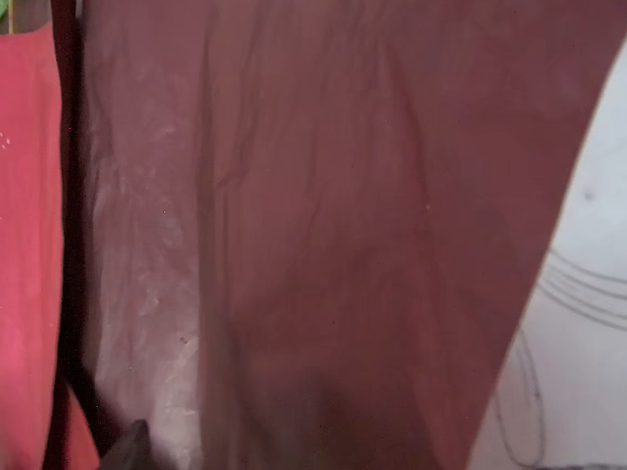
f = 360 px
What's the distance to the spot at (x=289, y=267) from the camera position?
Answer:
About 12.4 cm
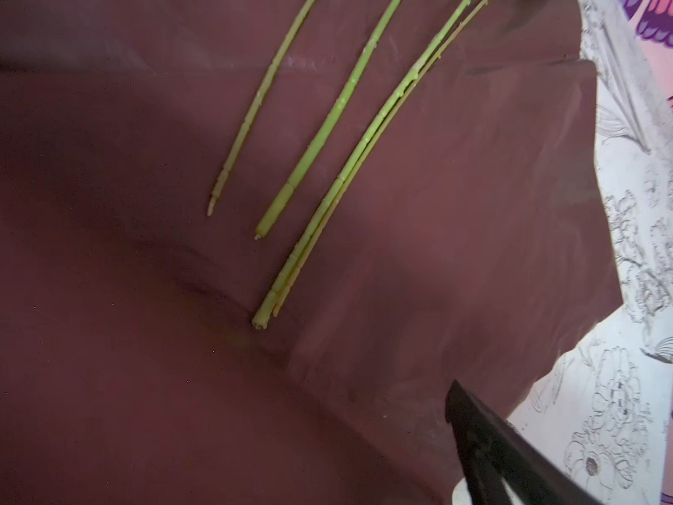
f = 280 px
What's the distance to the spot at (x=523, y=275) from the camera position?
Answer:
About 25.8 cm
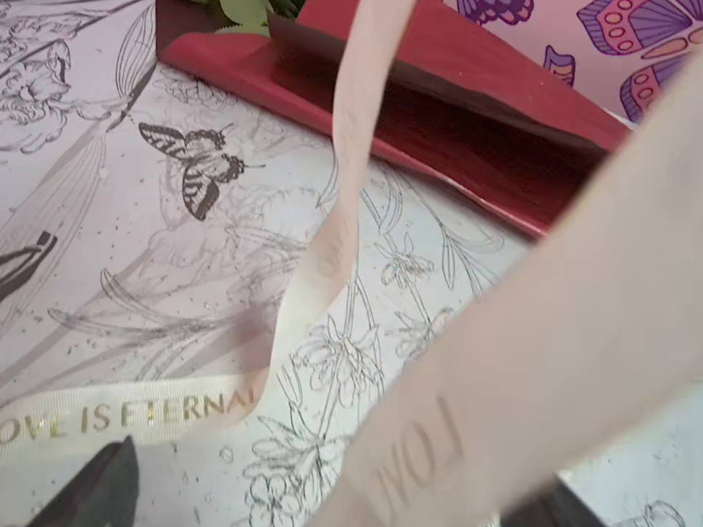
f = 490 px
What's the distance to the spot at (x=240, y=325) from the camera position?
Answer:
About 25.4 cm
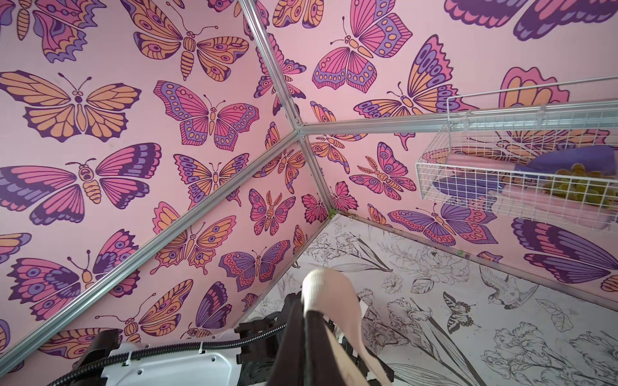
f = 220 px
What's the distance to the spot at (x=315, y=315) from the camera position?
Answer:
About 8.1 cm
